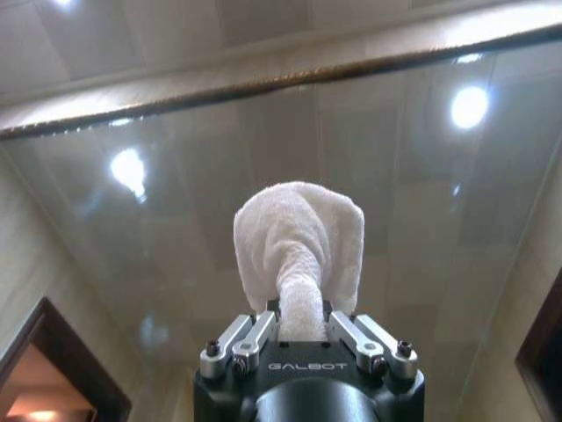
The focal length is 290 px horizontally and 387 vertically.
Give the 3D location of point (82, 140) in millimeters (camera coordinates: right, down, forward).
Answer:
(-826, -231, 1163)

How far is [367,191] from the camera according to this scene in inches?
47.45

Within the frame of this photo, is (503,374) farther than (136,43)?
Yes

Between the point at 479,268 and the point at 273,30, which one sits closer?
the point at 273,30

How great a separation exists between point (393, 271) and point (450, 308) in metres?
0.394

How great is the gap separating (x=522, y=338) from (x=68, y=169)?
2161mm

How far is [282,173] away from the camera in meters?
1.188

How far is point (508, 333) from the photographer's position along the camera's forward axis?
1442mm

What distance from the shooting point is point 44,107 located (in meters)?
1.017

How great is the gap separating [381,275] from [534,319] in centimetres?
65.8

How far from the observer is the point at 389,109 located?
1.045 m

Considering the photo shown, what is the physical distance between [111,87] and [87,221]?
0.597 m

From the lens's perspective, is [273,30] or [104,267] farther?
[104,267]

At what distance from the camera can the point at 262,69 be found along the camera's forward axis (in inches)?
33.83

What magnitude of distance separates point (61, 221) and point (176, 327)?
0.732 meters

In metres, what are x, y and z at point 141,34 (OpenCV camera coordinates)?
(-0.481, -0.460, 0.964)

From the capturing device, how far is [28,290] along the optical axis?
1255mm

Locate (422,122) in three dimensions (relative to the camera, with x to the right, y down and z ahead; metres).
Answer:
(0.523, -0.260, 1.061)

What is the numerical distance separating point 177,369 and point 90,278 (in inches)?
28.87

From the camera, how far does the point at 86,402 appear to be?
1.671m

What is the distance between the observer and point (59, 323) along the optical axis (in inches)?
53.51
